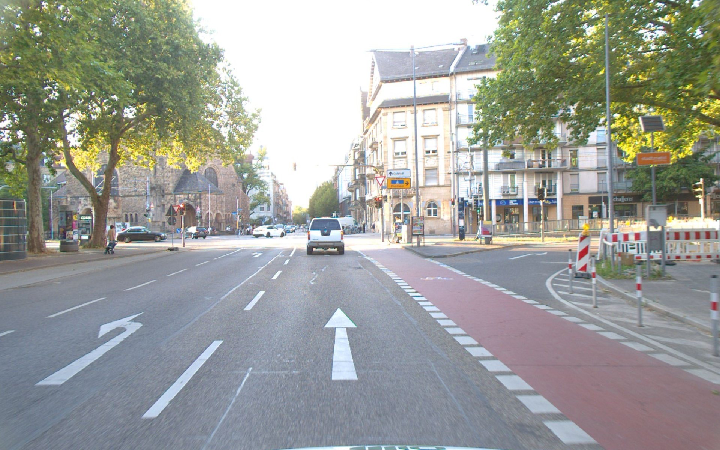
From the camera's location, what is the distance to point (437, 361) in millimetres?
6661

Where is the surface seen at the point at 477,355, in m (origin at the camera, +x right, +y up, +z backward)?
(1.28, -1.47, -6.95)

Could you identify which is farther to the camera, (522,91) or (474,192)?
(474,192)

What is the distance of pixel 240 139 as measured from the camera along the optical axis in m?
47.4

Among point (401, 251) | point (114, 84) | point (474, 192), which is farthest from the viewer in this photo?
point (474, 192)

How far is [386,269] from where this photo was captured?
60.0 ft

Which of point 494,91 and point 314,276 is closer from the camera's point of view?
point 314,276

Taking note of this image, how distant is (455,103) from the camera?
242 ft

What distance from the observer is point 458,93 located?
73.4 metres

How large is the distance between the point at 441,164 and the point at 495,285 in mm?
60852

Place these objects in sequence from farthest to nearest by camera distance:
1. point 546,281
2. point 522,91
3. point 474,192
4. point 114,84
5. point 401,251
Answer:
point 474,192, point 401,251, point 522,91, point 114,84, point 546,281

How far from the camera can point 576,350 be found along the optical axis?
23.7 ft

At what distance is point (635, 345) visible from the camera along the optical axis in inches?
292

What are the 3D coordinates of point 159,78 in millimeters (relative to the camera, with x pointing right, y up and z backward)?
(-10082, 6654, -29624)

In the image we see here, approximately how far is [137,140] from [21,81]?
22631 millimetres

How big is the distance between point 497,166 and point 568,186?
30.3ft

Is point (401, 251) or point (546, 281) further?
point (401, 251)

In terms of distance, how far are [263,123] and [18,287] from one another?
28.2 m

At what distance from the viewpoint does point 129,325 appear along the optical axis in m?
8.88

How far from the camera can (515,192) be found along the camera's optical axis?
71836 millimetres

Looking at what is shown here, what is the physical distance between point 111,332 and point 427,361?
4.49 metres

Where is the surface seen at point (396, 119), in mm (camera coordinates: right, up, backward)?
(3814, 12177, -76201)

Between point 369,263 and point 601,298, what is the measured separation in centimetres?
1092
